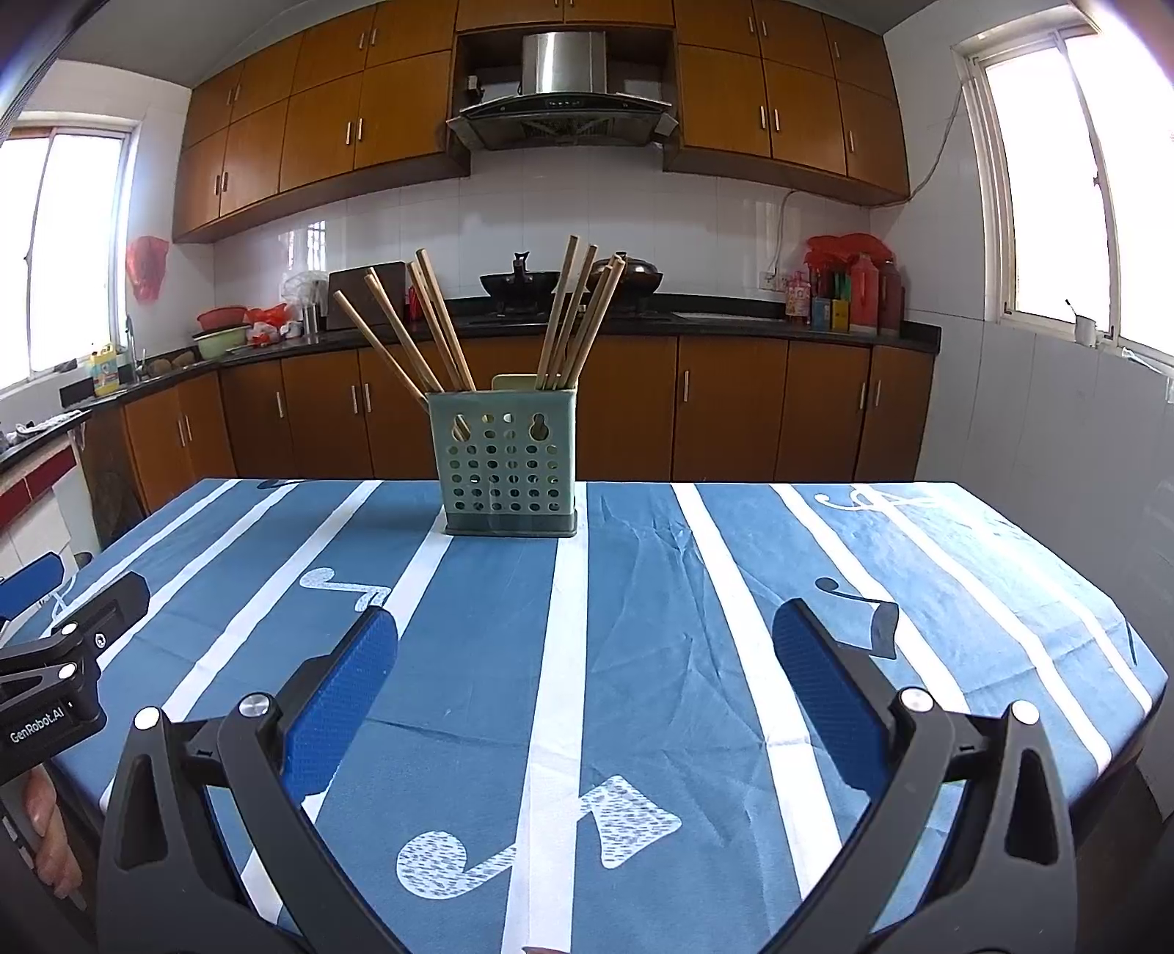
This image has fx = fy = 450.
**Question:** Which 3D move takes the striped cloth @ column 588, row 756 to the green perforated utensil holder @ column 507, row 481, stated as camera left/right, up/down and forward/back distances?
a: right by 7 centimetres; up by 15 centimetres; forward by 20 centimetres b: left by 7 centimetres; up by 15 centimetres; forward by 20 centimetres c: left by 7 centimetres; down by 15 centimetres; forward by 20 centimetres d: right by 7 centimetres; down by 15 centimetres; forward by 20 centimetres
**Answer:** b: left by 7 centimetres; up by 15 centimetres; forward by 20 centimetres

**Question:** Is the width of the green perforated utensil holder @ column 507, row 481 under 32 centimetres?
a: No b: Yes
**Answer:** b: Yes

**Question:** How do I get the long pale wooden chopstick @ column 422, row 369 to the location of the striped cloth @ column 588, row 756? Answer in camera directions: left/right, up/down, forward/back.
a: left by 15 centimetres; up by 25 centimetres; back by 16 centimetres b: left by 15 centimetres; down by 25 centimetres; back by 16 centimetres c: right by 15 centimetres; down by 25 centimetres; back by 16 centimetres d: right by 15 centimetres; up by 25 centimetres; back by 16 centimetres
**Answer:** c: right by 15 centimetres; down by 25 centimetres; back by 16 centimetres

